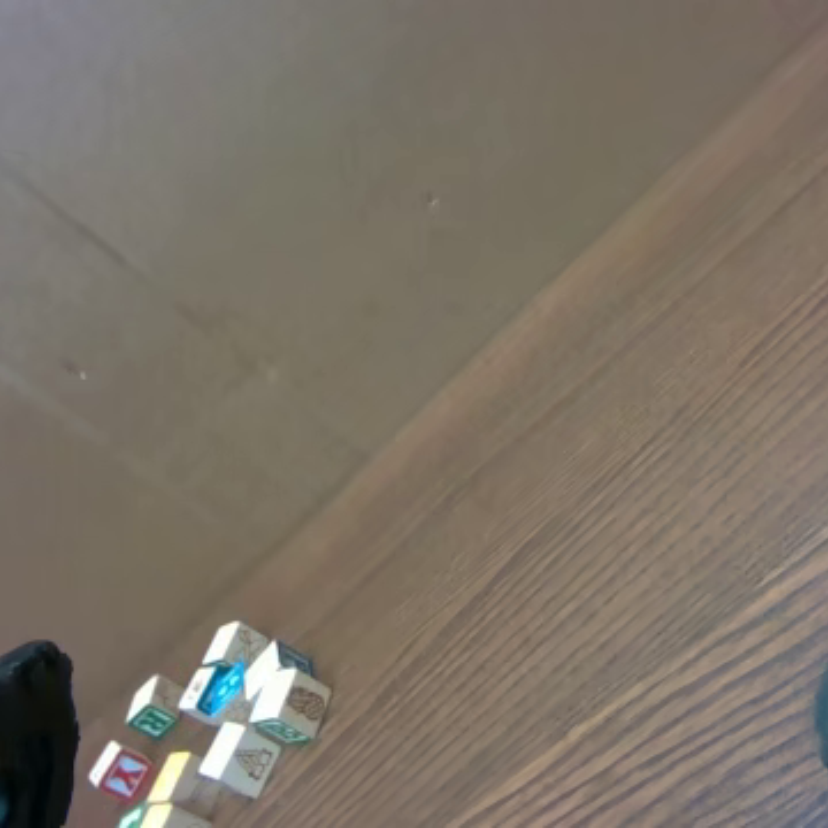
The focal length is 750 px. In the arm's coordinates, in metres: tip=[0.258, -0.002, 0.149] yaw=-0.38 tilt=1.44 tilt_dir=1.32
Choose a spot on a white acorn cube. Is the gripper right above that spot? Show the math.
White acorn cube: at (242, 755)
Going straight down, the gripper lands: below the image
Offset right in the image ≈ -0.318 m
Offset up in the image ≈ 0.178 m
Image right, in the arm's axes = (cos(yaw), sin(yaw)) = (cos(-0.38), sin(-0.38)) = (0.929, -0.371)
Image up, in the arm's axes = (-sin(yaw), cos(yaw)) = (0.371, 0.929)
Move = offset right * image right + offset up * image up = -0.318 * (0.929, -0.371) + 0.178 * (0.371, 0.929) = (-0.229, 0.283) m
New position = tip + move = (0.258, -0.002) + (-0.229, 0.283) = (0.029, 0.281) m
Length of the move = sqrt((-0.229)^2 + 0.283^2) = 0.364 m
Lined up (within 0.02 m)? 0.364 >= 0.02, so no
